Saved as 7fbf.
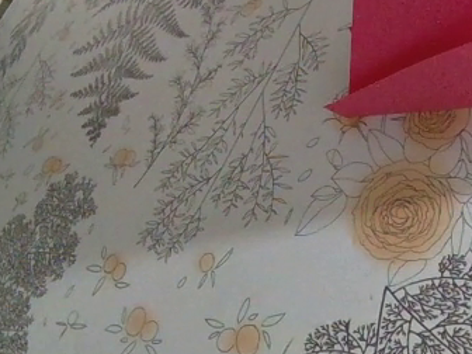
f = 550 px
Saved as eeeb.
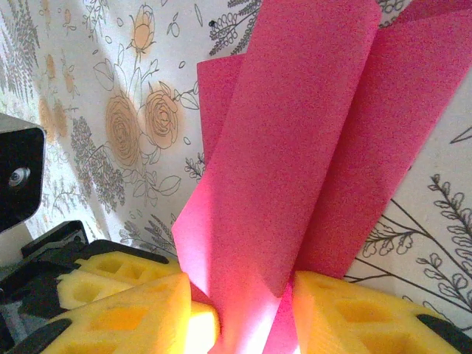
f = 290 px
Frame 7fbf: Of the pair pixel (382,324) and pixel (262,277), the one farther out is pixel (262,277).
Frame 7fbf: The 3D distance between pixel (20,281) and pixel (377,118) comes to 211 mm.
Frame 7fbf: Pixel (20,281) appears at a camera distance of 311 mm.
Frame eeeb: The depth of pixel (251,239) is 92 mm.
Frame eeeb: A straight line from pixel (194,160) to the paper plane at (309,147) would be 58 mm long.
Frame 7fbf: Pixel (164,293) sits 248 mm from the camera.
